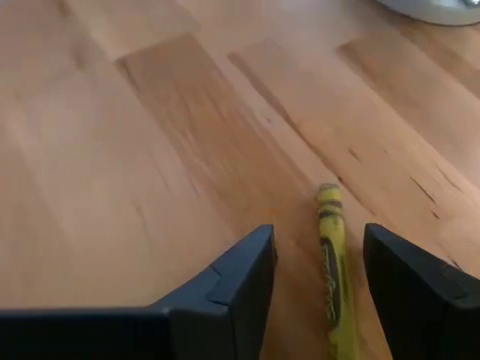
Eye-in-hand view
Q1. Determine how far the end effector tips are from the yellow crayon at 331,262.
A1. 15 millimeters

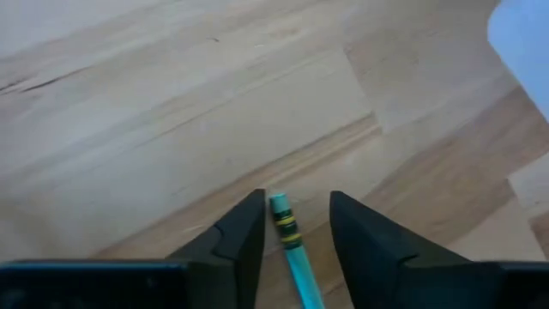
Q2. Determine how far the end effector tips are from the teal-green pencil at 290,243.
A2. 15 millimeters

